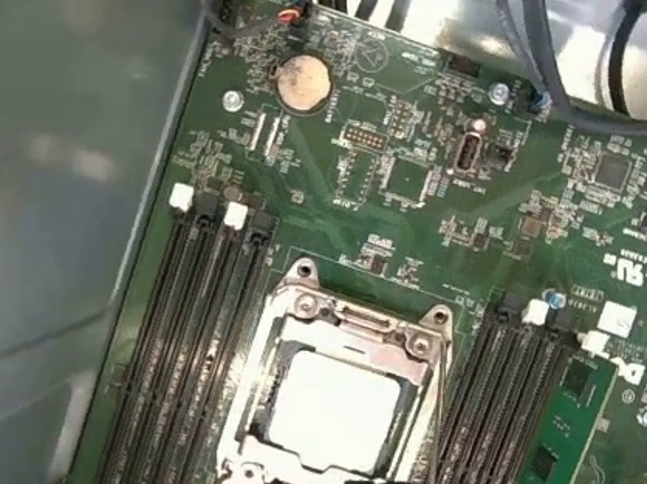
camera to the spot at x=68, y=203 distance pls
17 centimetres
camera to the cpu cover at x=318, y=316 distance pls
23 centimetres
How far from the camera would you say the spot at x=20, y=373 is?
18 centimetres
